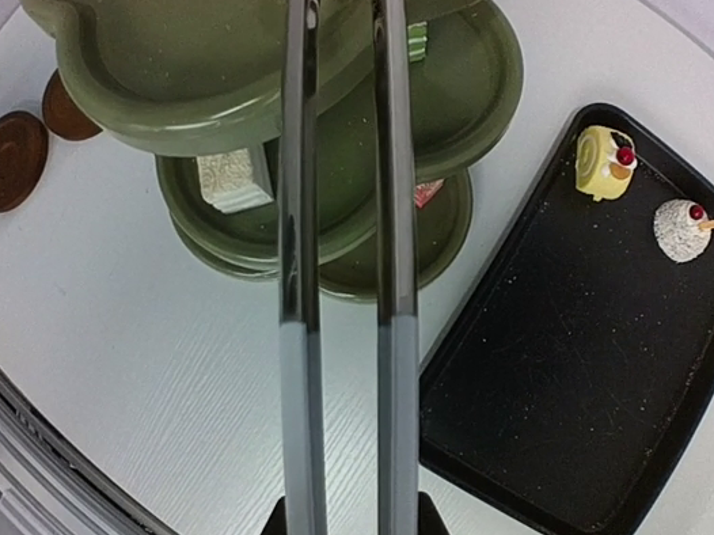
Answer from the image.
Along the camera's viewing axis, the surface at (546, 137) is 0.377m out.
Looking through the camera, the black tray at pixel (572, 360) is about 0.350m away.
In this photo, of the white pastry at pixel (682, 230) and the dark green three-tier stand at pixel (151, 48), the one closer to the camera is the dark green three-tier stand.
